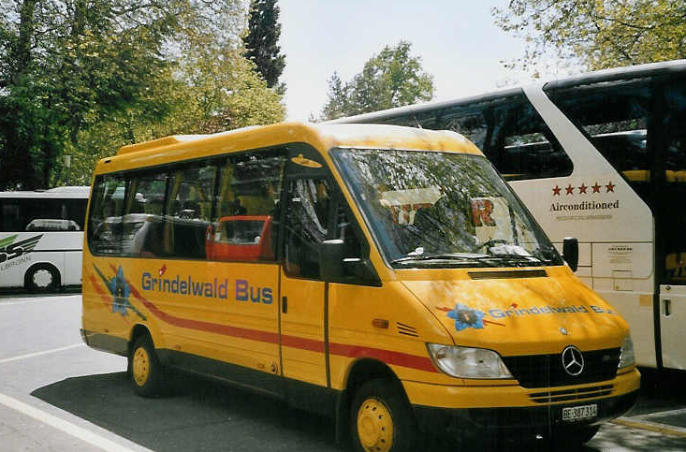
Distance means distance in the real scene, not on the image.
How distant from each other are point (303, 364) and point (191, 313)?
6.54 ft

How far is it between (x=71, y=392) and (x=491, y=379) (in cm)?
554

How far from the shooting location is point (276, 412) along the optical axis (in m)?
8.42

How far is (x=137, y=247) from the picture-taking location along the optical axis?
9.74 metres

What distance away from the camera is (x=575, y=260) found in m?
7.64

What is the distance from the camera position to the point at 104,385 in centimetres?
1008

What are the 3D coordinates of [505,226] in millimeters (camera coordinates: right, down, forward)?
(1273, 8, 6986)

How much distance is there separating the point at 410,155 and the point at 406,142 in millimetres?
166

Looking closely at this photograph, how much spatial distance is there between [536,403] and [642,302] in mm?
3611

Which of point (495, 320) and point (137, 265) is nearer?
point (495, 320)

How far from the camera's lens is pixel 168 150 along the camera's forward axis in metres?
9.48

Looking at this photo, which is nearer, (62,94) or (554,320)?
(554,320)

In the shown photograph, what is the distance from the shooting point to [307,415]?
8.26 metres

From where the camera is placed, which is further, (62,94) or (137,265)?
(62,94)

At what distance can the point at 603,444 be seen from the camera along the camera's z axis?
7.14m

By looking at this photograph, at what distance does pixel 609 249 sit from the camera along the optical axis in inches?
364

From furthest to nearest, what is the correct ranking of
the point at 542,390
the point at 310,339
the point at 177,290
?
the point at 177,290
the point at 310,339
the point at 542,390

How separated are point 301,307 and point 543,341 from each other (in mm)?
2039

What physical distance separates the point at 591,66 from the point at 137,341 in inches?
637

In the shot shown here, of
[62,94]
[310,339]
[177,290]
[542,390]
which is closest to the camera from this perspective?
[542,390]

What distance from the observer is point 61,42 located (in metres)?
28.1

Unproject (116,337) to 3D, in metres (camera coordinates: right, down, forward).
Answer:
(-2.52, 1.24, 9.95)

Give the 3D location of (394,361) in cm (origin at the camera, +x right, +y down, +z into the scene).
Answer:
(35, 92, 605)
